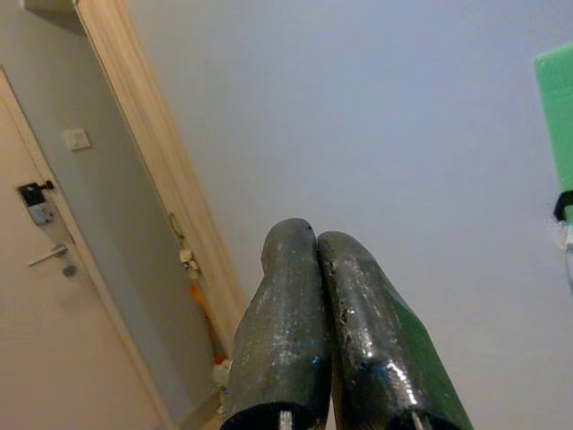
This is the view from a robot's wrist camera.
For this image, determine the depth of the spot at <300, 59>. 526 millimetres or so.
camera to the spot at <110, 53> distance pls About 911 millimetres.
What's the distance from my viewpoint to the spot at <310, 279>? Its depth is about 69 millimetres.
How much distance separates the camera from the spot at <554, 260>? 385 millimetres or so.
